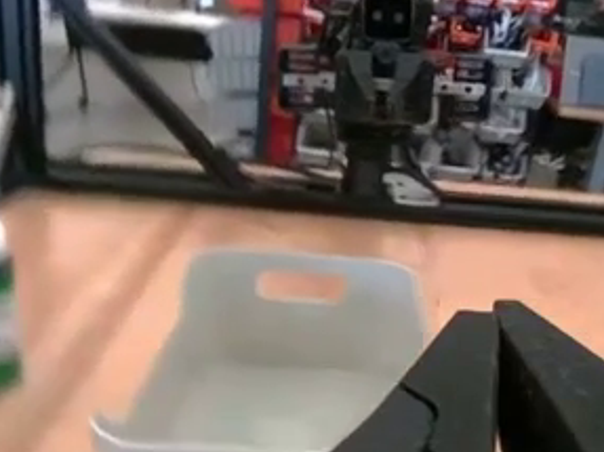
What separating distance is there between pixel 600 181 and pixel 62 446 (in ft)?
8.306

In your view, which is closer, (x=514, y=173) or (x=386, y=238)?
(x=386, y=238)

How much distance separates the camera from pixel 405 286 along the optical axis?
412 millimetres

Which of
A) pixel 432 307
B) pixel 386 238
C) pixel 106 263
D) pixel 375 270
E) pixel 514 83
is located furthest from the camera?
pixel 514 83

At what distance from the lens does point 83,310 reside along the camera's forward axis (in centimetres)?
53.0

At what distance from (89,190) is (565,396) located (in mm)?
753

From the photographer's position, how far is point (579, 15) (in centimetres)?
235.8

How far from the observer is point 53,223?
0.690 meters

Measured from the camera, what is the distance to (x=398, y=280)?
418mm

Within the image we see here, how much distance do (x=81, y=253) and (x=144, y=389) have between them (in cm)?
28.1

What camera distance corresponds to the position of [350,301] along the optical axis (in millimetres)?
438

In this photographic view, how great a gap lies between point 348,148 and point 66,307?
34.3 centimetres

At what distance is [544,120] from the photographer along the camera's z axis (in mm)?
2366

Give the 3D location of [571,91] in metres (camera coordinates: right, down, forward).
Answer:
(0.922, -0.462, 2.206)

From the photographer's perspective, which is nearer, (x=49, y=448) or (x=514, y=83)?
(x=49, y=448)

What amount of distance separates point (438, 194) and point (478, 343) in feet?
2.286

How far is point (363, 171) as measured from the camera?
75.4cm

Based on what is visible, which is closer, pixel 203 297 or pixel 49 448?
pixel 49 448

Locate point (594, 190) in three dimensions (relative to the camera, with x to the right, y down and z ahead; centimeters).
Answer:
(116.4, -14.1, 255.9)

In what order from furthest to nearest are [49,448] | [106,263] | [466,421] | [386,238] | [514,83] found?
1. [514,83]
2. [386,238]
3. [106,263]
4. [49,448]
5. [466,421]

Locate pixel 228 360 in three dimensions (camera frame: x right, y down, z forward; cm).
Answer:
(-4.5, 8.7, 45.9)

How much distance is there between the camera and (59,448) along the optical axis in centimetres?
38.5

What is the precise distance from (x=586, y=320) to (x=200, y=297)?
0.318 m
